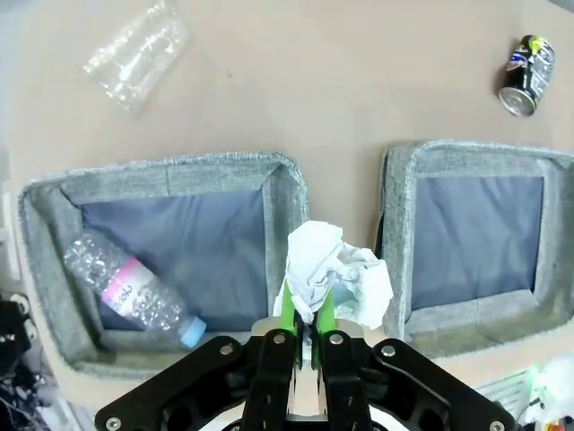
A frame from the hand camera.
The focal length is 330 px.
Relative to the camera, pixel [169, 362] is deeper than pixel [125, 406] by 250 mm.
The crumpled paper ball near [334, 270] is at a depth of 138 mm.
Pixel [229, 134] is at a depth of 329 mm.
The segment joining the crumpled paper ball near [334, 270] and pixel [229, 134] has a length of 235 mm.
The estimated depth of pixel [176, 21] from the camera is 306 mm.
The scene depth at pixel [40, 209] is 272 mm.
